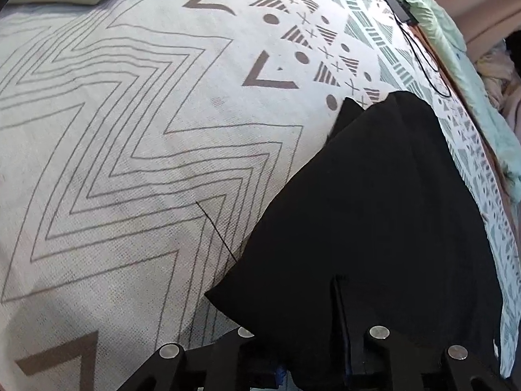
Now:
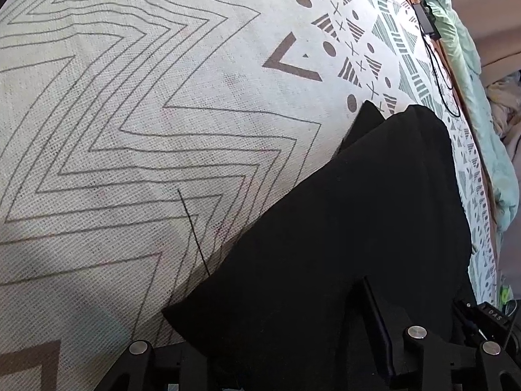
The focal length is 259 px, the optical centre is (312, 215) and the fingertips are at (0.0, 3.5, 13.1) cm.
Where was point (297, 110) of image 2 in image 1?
[279, 117]
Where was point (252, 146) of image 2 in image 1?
[245, 153]
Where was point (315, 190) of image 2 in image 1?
[308, 184]
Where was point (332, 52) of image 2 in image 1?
[306, 60]
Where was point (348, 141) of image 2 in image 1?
[332, 137]
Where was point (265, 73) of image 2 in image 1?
[246, 91]
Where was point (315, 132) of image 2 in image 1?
[298, 134]
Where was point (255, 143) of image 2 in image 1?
[246, 150]
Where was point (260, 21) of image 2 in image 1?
[233, 46]
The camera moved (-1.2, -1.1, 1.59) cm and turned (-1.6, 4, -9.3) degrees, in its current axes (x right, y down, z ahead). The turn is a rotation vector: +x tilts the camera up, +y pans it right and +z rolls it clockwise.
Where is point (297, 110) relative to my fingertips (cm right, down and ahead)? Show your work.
Same point in image 1: (279, 117)
Lens distortion: small
Without the rotation = (279, 117) rotated by (1.6, -4, 9.3) degrees = (277, 102)
Disparity in x = 277 - 297 = -20 px
Pixels from centre = 277 - 312 = -35 px
Depth = (focal length * move right - pixels from centre * move ahead) / disparity = (259 * (-1.2) - (-35) * 1.59) / (-20) = (-310.8 - (-55.65)) / (-20) = -255.15 / (-20) = 12.8 cm
Right of the camera ≈ -0.8 cm
Down from the camera ≈ -5.5 cm
From the fingertips = (right, down, depth) - fingertips = (-0.8, -5.5, 12.8) - (0.0, 3.5, 13.1) = (-0.8, -9.0, -0.3) cm
Would closing now pinch that exact spot? no
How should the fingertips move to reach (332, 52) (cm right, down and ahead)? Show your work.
Same point in image 1: (306, 60)
Lens distortion: significant, but it mostly cancels in the depth
Without the rotation = (306, 60) rotated by (1.6, -4, 9.3) degrees = (314, 50)
Disparity in x = 314 - 332 = -18 px
Pixels from centre = 314 - 312 = 2 px
Depth = (focal length * move right - pixels from centre * move ahead) / disparity = (259 * (-1.2) - 2 * 1.59) / (-18) = (-310.8 - 3.18) / (-18) = -313.98 / (-18) = 17.4 cm
Right of the camera ≈ 1.6 cm
Down from the camera ≈ -12.8 cm
From the fingertips = (right, down, depth) - fingertips = (1.6, -12.8, 17.4) - (0.0, 3.5, 13.1) = (1.6, -16.3, 4.3) cm
Would closing now pinch that exact spot? no
